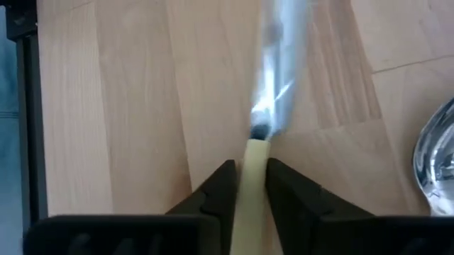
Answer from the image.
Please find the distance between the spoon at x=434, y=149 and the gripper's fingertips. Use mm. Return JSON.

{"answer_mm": 70}

